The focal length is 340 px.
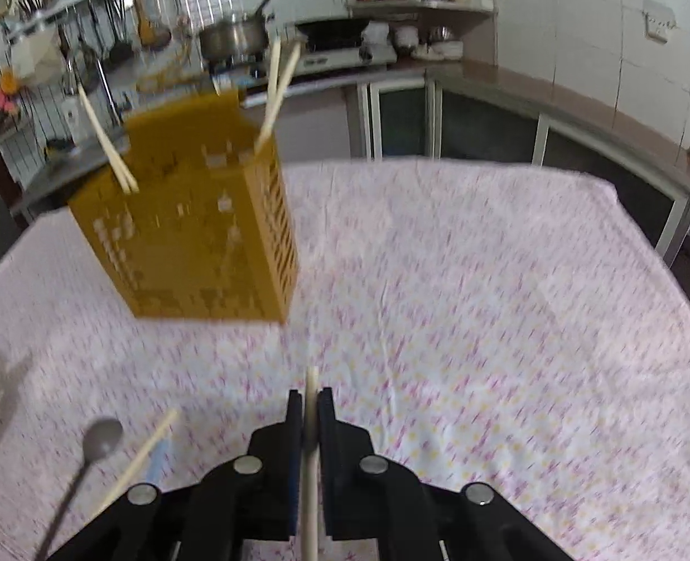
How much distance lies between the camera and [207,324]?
0.27 metres

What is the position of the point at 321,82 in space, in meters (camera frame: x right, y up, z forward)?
(-0.063, 0.663, 1.014)

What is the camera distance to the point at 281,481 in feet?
0.24

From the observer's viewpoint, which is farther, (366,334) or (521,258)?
(521,258)

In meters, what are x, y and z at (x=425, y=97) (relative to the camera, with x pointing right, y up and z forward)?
(0.352, 0.767, 1.275)

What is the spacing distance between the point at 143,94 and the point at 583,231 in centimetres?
154.0

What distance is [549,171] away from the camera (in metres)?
0.45

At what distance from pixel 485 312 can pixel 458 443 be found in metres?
0.11

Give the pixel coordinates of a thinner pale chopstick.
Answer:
[310, 511]

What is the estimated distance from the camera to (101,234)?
8.48 inches

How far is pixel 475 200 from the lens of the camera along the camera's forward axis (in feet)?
1.27

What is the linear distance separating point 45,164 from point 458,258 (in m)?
1.52

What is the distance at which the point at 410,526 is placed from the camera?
57 millimetres

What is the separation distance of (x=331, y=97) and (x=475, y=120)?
55.8 cm

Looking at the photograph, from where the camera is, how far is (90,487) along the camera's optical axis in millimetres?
161

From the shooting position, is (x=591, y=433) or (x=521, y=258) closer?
(x=591, y=433)

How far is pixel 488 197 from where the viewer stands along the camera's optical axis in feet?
1.28
